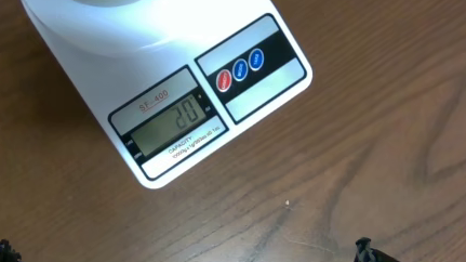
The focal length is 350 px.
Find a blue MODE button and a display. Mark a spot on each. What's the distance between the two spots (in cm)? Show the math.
Blue MODE button: at (256, 57), depth ≈ 25.5 cm
Display: at (184, 115), depth ≈ 24.8 cm
Offset in the image plane ≈ 6.7 cm
Depth offset = 25.5 - 24.8 = 0.7 cm
Distance = √(offset in the image plane² + depth offset²) = √(6.7² + 0.7²) = 6.7 cm
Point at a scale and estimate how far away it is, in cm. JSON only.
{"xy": [184, 63], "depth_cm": 24.8}
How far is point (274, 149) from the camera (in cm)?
26.9
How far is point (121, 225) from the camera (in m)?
0.256
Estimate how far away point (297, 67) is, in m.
0.259
